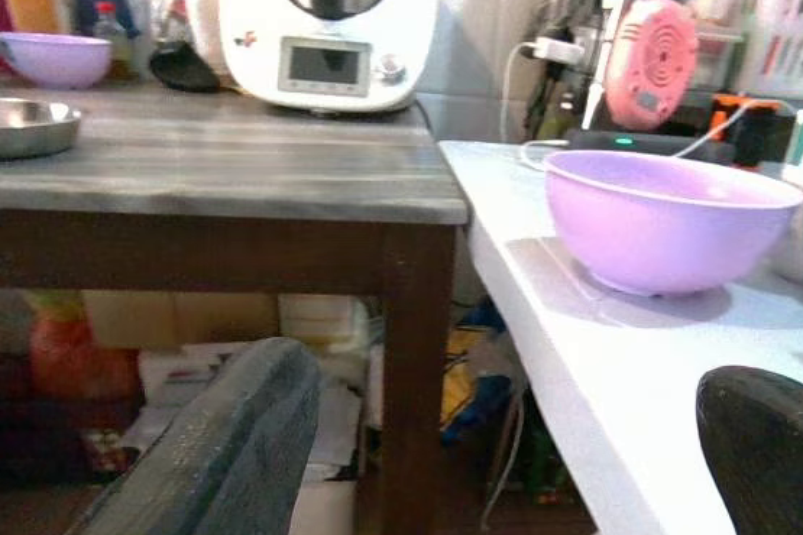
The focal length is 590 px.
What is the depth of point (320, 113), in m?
0.809
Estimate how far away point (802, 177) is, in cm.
35.8
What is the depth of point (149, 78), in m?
0.975
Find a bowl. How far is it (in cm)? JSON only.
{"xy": [654, 223], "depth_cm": 28.2}
